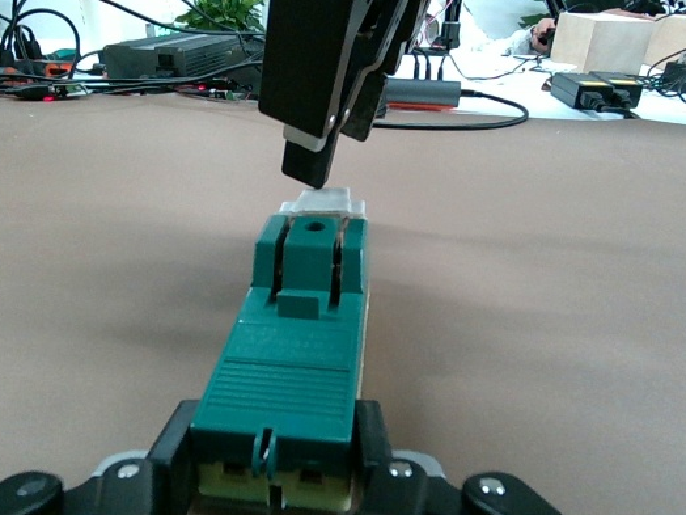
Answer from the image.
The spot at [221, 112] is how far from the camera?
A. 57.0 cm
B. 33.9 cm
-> A
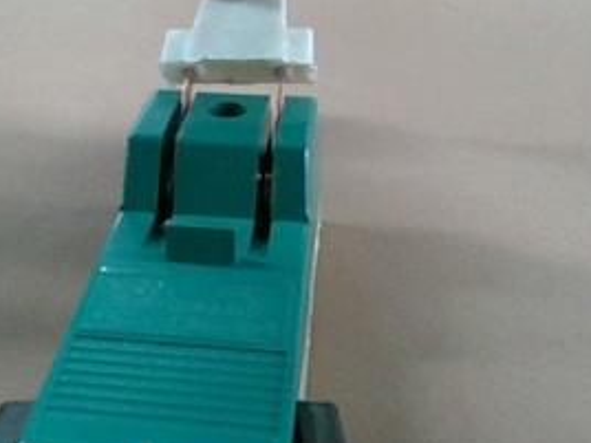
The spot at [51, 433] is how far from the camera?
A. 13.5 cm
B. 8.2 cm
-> A
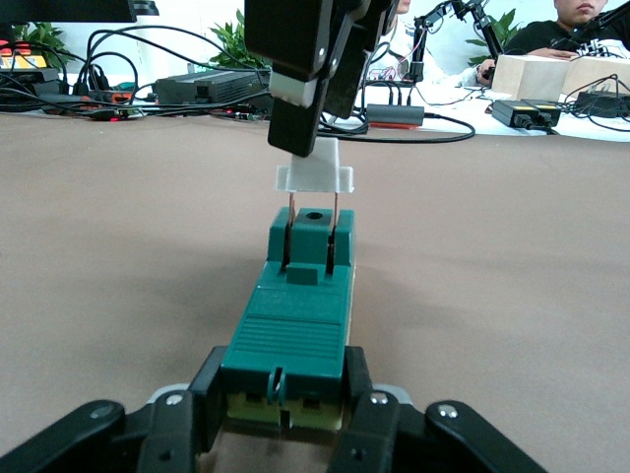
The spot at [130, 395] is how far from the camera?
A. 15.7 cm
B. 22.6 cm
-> A
